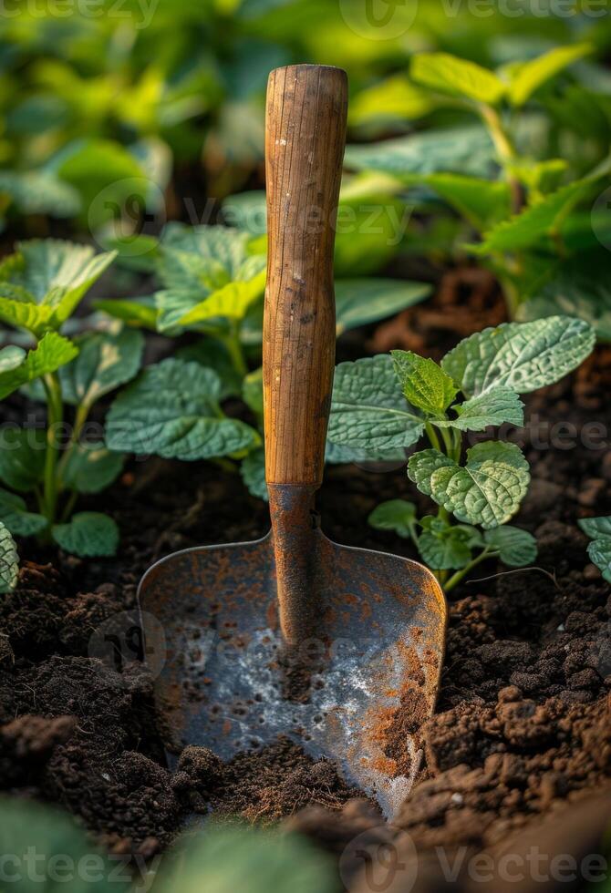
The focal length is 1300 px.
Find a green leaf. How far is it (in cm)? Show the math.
Location: (520, 354)
Edge pixels: (447, 371), (595, 338)
Size in the image = √((595 - 447)² + (371 - 338)²) = 152 px
Real size ≈ 6.1 cm
Depth = focal length × real size / size in the image = 1300 × 6.1 / 152 = 52.2 cm
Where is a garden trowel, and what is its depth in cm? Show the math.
Location: (297, 584)
Edge pixels: (297, 70), (308, 754)
Size in the image = √((308 - 297)² + (754 - 70)²) = 684 px
Real size ≈ 26.9 cm
Depth = focal length × real size / size in the image = 1300 × 26.9 / 684 = 51.1 cm
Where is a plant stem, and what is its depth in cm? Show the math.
Location: (52, 443)
Edge pixels: (50, 523), (54, 372)
Size in the image = √((54 - 50)² + (523 - 372)²) = 151 px
Real size ≈ 6.7 cm
Depth = focal length × real size / size in the image = 1300 × 6.7 / 151 = 57.7 cm
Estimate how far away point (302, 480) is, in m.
0.503
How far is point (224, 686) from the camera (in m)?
0.524
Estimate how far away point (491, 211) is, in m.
0.670
